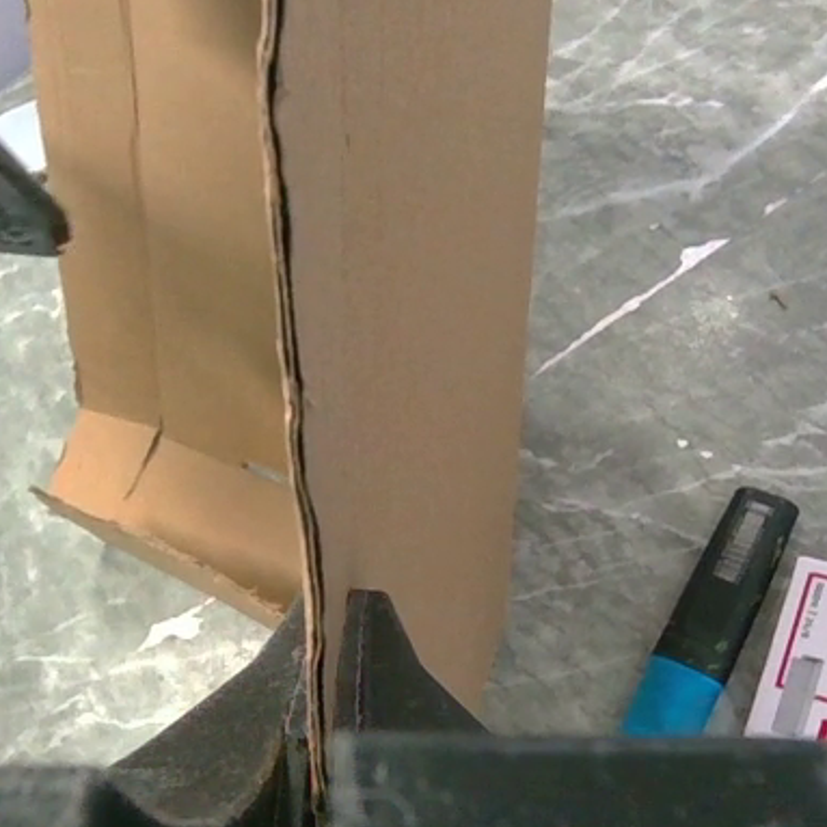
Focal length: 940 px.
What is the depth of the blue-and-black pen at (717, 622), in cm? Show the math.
Actual span ≈ 2.6 cm
Edge pixels: (677, 602), (746, 637)
Span in the image = √((746 − 677)² + (637 − 602)²) = 77 px
Distance from the camera = focal length × actual span ÷ span in the image = 940 × 2.6 ÷ 77 = 31.7 cm
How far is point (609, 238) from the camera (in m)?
0.434
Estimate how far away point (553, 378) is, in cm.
41.7
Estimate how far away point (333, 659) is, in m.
0.108
